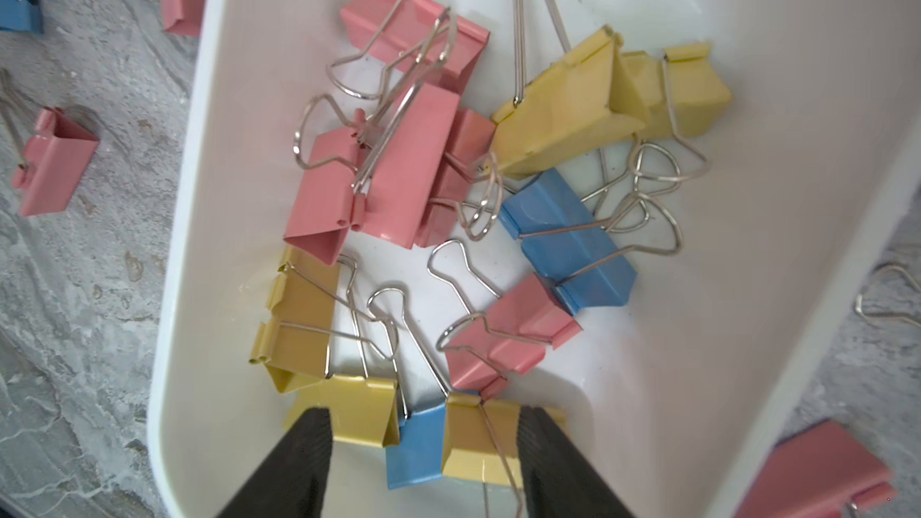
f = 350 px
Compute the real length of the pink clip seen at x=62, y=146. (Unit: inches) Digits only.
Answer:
2.1
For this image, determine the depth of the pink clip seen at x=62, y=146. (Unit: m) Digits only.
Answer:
0.179
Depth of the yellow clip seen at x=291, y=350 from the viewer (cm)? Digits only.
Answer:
12.4
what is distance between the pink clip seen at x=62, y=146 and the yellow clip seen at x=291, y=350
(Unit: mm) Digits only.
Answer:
167
